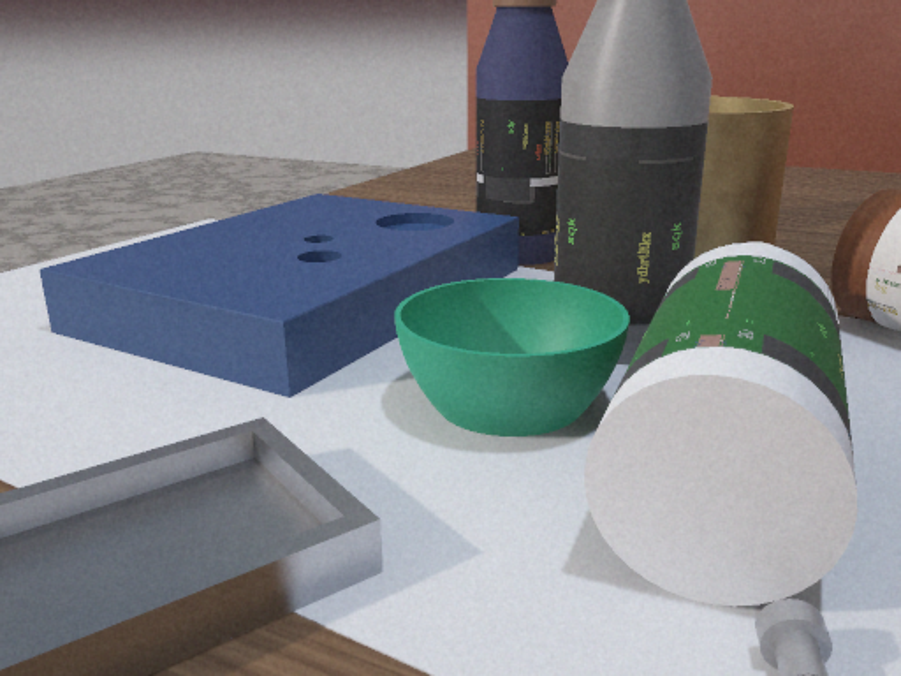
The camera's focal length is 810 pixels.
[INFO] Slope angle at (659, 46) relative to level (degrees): 66
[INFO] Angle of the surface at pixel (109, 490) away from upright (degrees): 0
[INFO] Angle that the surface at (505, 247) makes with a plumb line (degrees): 0
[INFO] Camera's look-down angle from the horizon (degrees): 21
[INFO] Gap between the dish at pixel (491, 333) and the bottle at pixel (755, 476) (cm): 0.6
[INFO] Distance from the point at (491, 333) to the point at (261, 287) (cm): 8.3
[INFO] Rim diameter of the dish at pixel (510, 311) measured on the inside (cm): 6.7
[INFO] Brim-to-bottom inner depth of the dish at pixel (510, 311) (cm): 2.6
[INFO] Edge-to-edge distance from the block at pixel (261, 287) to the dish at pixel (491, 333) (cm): 2.8
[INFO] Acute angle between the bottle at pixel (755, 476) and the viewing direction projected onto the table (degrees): 22
